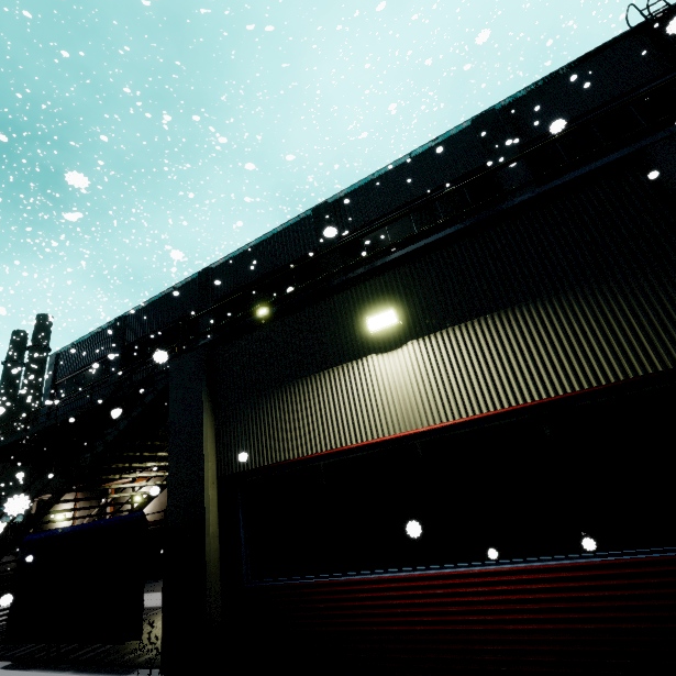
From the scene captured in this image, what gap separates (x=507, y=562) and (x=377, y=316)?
3291 mm

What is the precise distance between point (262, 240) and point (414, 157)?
8734 millimetres

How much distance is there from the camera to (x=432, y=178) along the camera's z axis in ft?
49.2

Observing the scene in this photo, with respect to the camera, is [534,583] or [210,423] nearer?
[534,583]

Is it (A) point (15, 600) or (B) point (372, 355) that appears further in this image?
(A) point (15, 600)

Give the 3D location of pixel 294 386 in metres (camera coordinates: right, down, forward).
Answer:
(-0.72, 0.79, 5.74)

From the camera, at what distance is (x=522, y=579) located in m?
3.71

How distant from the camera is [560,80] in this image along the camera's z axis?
13.5 m

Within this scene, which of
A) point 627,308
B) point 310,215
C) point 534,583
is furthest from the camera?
point 310,215

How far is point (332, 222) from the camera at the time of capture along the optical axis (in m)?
16.9

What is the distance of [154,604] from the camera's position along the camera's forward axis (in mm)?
10119

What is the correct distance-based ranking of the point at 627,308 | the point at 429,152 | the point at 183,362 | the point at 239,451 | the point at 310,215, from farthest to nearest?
the point at 310,215 > the point at 429,152 > the point at 183,362 > the point at 239,451 > the point at 627,308

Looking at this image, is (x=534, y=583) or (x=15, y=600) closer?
(x=534, y=583)

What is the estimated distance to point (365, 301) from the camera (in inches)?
218

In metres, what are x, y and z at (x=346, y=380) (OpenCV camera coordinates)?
(0.13, 0.64, 5.31)

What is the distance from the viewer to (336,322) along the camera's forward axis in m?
5.67

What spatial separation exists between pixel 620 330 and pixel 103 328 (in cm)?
2835

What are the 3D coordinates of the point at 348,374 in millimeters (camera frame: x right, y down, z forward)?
(160, 544, 5318)

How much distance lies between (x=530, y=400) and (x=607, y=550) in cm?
155

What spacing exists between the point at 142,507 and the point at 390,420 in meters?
9.94

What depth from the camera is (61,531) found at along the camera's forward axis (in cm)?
740

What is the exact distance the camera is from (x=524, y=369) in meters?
4.22

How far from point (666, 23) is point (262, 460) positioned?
60.7 ft
